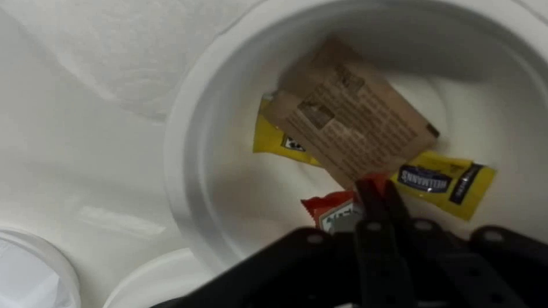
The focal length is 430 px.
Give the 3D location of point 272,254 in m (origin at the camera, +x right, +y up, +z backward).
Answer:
(0.000, -0.026, -0.112)

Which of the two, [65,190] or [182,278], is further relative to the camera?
[65,190]

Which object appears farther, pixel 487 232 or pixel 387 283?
pixel 487 232

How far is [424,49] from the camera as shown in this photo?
167 millimetres

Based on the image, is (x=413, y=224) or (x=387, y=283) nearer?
(x=387, y=283)

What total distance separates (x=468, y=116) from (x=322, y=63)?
0.222 ft

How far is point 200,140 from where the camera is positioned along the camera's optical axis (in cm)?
16.2

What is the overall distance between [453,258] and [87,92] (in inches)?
7.20

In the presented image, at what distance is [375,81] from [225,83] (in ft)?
0.205

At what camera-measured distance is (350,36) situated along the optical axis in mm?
169

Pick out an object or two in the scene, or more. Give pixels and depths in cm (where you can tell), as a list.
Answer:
- brown sachet [357, 121]: 18.2 cm
- small yellow wrapper [276, 135]: 20.0 cm
- red packet [332, 208]

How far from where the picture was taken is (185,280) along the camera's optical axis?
0.730 feet

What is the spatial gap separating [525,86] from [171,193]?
136 mm

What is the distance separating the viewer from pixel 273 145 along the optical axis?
20.3 cm

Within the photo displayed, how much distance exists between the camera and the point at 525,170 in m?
0.166

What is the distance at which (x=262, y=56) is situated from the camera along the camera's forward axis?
0.161m

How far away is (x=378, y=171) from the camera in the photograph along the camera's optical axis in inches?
7.40

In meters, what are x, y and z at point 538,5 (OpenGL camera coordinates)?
(0.101, 0.057, -0.157)
